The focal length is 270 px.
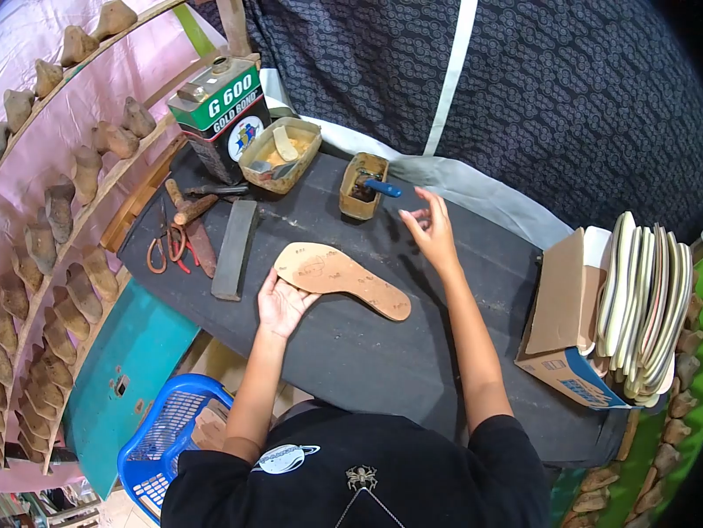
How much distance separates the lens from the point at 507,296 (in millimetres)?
514

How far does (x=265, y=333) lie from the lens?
40.0 centimetres

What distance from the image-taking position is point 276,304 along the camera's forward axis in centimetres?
41.9

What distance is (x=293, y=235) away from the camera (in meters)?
0.54

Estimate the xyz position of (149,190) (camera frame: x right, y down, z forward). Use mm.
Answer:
(-524, -195, 544)

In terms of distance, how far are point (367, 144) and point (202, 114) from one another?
1.513ft

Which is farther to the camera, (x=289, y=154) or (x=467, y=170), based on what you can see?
(x=467, y=170)

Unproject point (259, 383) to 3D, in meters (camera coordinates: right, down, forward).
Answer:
(-0.138, 0.184, 0.370)

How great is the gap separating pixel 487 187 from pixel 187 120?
2.510 feet

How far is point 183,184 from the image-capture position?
57.5 cm

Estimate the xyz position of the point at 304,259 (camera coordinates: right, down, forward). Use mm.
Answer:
(-79, -7, 452)

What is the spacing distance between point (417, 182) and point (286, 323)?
602mm

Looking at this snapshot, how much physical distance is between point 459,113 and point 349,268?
0.45 meters

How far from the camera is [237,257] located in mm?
457

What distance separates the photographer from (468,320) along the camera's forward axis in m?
0.38

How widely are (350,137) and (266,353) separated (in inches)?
23.83

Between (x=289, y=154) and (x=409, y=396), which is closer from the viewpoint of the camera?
(x=409, y=396)

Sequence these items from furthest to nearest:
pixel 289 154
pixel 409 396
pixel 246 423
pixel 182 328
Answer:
1. pixel 182 328
2. pixel 289 154
3. pixel 409 396
4. pixel 246 423

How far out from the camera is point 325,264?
45.3cm

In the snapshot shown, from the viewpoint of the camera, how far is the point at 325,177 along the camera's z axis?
0.57 metres

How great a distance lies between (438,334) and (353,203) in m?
0.28

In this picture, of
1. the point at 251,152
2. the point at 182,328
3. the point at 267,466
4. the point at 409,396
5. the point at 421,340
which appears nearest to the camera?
the point at 267,466

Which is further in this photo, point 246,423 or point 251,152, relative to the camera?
point 251,152
